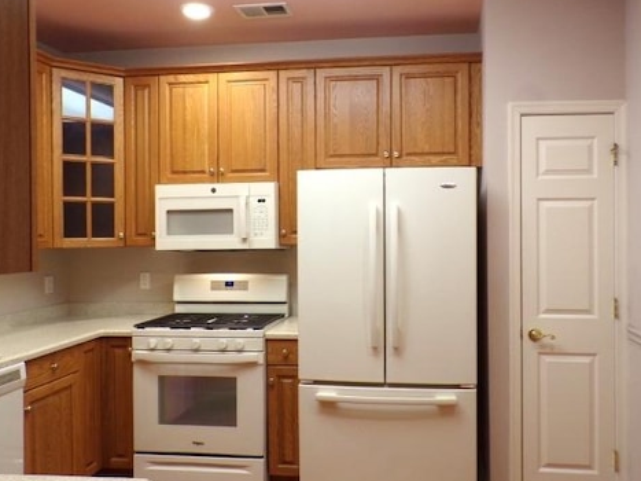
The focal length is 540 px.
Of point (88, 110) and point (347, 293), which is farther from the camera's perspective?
point (88, 110)

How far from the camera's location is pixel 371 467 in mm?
2736

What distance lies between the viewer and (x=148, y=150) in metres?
3.41

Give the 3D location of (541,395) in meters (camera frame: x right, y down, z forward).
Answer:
(1.13, 0.79, 2.70)

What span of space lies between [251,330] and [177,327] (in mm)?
447

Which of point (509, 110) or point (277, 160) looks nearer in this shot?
point (509, 110)

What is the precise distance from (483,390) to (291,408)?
3.48 ft

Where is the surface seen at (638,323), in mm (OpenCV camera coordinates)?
(1474, 385, 2415)

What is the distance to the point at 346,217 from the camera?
107 inches

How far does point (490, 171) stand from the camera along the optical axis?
2.73m

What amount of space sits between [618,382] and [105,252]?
326 centimetres

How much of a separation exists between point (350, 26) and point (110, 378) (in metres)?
2.49

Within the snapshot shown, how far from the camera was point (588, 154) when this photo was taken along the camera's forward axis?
2.62 meters

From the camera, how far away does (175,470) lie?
10.1ft

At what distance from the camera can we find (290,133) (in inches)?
128

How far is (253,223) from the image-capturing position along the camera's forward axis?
10.6 feet

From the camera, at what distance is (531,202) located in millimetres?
2681

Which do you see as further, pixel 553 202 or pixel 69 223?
pixel 69 223

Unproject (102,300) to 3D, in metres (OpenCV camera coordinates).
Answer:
(-1.49, 0.41, 3.82)

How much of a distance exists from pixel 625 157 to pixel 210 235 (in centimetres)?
231

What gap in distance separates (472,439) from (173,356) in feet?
5.43
